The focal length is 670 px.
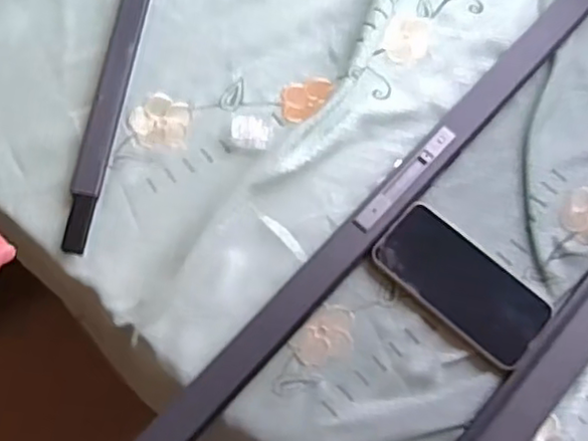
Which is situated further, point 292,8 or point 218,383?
point 292,8

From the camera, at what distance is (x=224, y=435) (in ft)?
1.868

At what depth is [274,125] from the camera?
0.665 metres

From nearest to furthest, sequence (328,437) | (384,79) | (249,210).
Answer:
(328,437)
(249,210)
(384,79)

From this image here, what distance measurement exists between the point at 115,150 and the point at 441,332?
1.154ft

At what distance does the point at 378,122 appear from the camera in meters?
0.672

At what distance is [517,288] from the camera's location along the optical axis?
0.615 metres

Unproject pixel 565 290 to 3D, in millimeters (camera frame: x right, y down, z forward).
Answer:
(248, 64, 614)

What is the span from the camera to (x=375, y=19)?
67.8 cm

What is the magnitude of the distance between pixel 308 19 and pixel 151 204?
26.5 centimetres

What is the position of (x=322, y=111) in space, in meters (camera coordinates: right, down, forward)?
(0.027, -0.106, 0.646)

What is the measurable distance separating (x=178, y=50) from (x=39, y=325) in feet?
1.714

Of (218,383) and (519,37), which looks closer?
(218,383)

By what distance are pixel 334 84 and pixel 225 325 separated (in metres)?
0.265

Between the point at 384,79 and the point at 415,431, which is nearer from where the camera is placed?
the point at 415,431

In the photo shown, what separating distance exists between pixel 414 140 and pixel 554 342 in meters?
0.231

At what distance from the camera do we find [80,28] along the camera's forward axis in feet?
2.285

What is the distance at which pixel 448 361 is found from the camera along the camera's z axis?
592 millimetres

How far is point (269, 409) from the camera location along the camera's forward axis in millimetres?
576

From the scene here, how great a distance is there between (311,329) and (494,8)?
0.406 metres

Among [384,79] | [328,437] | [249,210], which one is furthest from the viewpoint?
[384,79]

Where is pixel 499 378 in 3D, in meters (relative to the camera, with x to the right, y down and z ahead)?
(0.180, 0.138, 0.588)

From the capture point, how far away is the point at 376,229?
62.2 centimetres
